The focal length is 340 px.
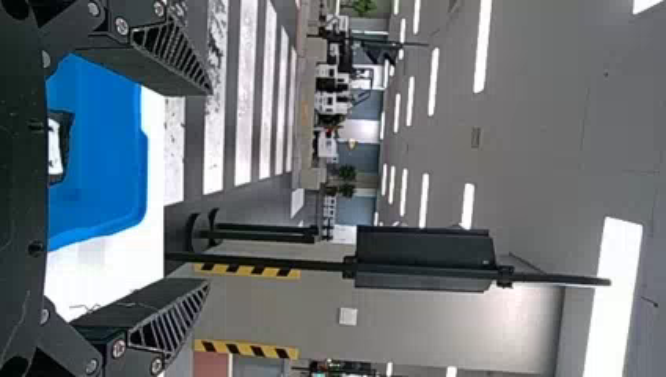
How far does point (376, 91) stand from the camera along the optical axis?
1056.7 centimetres

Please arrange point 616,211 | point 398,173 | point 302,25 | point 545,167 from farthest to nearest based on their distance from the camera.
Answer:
point 398,173 → point 302,25 → point 545,167 → point 616,211

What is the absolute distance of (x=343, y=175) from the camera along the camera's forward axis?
35.296 ft

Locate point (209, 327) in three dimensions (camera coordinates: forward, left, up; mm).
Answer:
(2536, 927, -1054)

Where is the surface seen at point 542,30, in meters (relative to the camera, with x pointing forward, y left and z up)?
(2.974, -1.848, 1.386)

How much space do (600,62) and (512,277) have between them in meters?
1.660

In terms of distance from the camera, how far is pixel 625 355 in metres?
1.851

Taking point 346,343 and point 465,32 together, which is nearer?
point 346,343

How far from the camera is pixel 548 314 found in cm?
244.3

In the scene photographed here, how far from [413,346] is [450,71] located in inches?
185.38

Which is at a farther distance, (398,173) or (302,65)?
(398,173)

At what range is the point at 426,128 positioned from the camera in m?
7.109

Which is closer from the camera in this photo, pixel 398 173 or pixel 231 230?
pixel 231 230

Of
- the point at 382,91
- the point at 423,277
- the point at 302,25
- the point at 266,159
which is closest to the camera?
the point at 423,277

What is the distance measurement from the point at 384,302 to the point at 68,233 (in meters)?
2.368

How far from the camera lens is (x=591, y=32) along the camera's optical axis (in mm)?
2349

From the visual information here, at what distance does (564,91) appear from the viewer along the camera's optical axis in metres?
2.608

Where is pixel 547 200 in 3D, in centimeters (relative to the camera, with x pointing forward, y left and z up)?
(274.1, -173.7, -10.6)

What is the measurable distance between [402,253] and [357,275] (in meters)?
0.260

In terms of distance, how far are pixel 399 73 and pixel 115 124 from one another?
958.8 centimetres

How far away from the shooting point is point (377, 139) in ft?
34.875

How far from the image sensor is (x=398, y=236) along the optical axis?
1.778 meters

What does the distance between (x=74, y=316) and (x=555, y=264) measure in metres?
2.976
